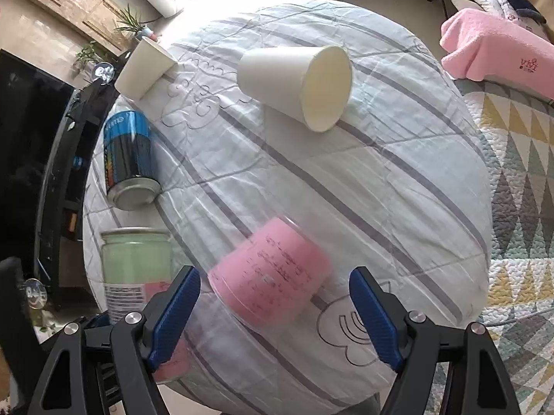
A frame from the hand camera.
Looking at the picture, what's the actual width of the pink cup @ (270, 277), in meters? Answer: Around 0.063 m, I'd say.
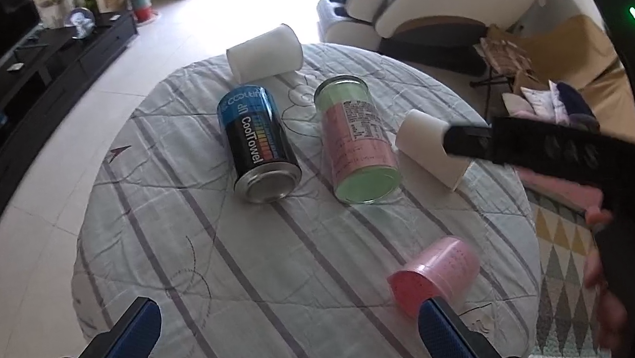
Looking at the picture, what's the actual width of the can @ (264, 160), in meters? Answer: Around 0.054 m, I'd say.
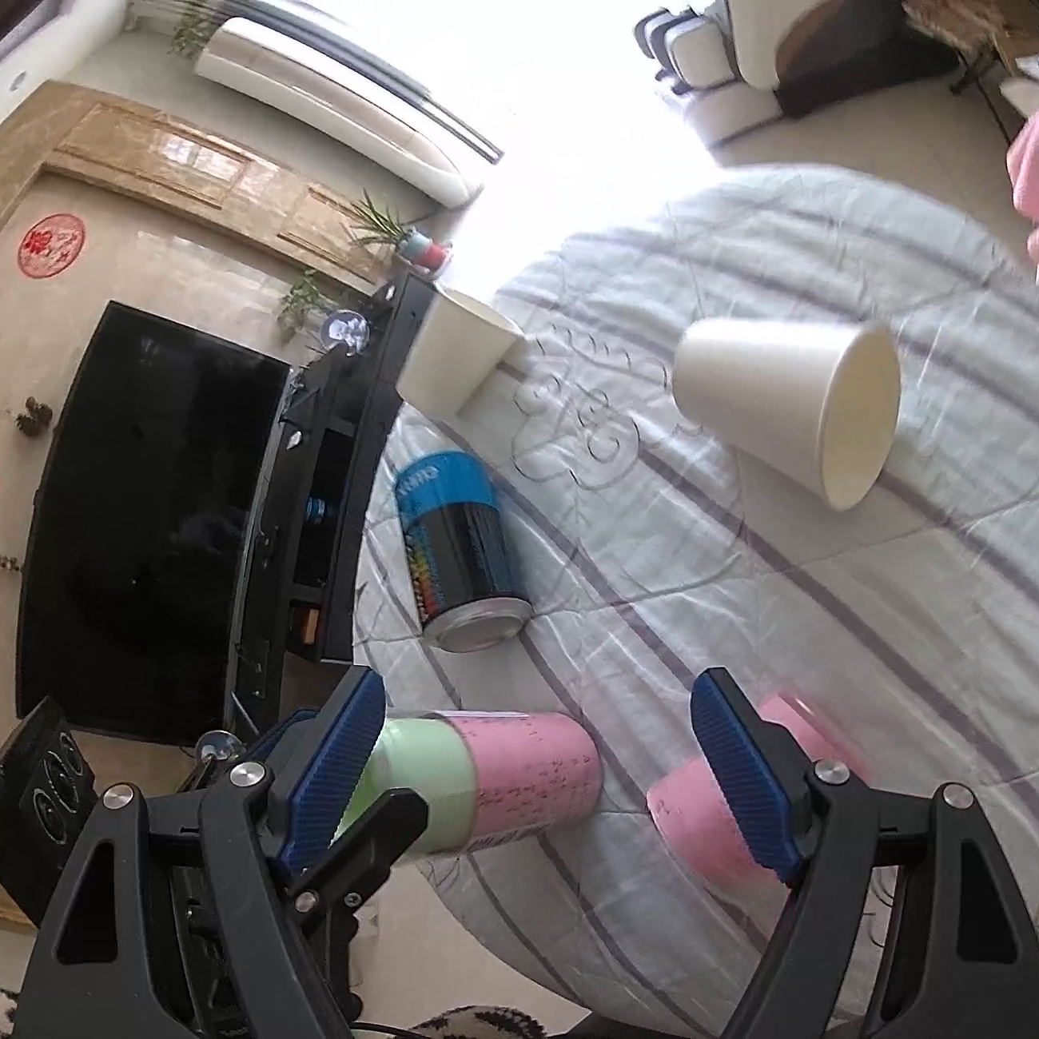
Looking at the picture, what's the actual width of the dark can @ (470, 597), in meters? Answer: Around 0.058 m, I'd say.
